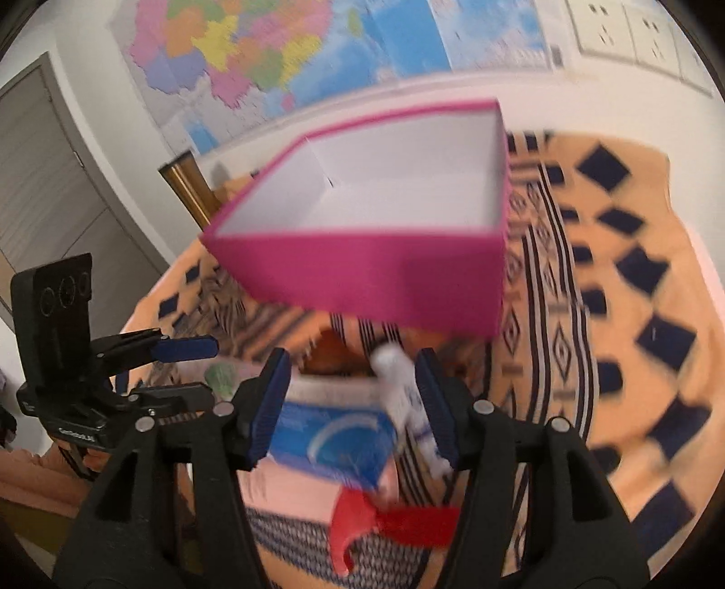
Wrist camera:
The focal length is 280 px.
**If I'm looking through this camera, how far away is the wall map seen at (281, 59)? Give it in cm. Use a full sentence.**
Measured from the camera, the wall map seen at (281, 59) is 33.0 cm away.

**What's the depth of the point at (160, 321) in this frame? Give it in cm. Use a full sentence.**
The distance between the lens and the point at (160, 321) is 39.0 cm.

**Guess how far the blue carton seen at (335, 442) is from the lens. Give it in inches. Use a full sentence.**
Relative to the camera, the blue carton seen at (335, 442) sits at a depth of 4.6 in.

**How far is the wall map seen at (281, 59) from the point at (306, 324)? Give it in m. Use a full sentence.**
In the real scene, the wall map seen at (281, 59) and the point at (306, 324) are separated by 0.410 m, point to point.

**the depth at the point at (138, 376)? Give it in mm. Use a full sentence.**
The point at (138, 376) has a depth from the camera of 311 mm.

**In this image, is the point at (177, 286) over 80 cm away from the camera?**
no

